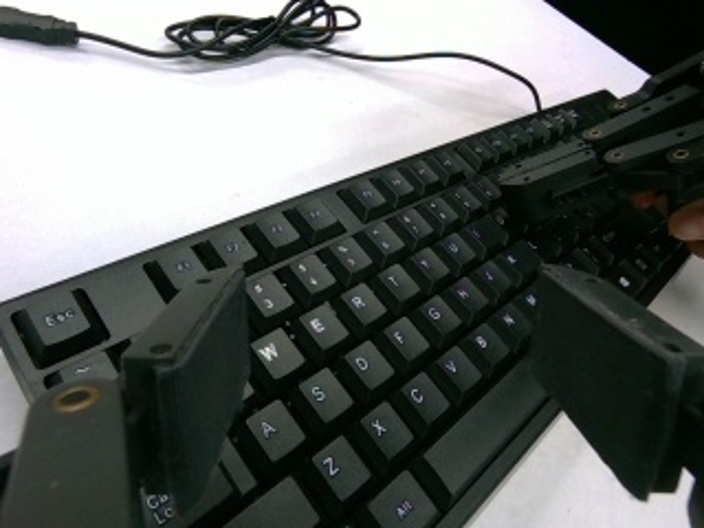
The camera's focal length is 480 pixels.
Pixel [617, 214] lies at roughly 27.1 cm from the camera.
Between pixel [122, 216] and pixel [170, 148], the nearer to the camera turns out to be pixel [122, 216].
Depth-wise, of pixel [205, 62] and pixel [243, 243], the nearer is pixel [243, 243].
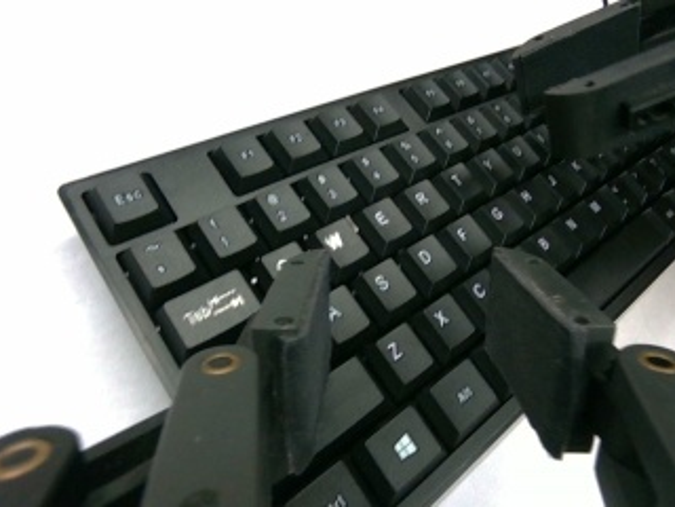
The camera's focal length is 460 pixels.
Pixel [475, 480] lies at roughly 13.5 cm from the camera.
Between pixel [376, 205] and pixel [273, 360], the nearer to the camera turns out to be pixel [273, 360].
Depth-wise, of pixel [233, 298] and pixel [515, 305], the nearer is pixel [515, 305].
